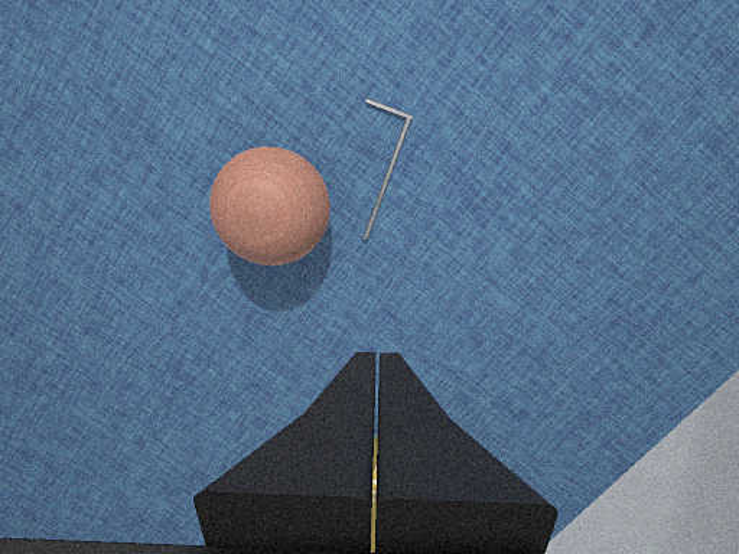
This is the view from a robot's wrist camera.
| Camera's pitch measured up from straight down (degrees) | 15 |
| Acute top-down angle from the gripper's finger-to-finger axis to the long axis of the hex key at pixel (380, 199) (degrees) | 71 |
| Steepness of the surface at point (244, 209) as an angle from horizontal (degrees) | 10 |
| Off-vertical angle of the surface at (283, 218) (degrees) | 66 |
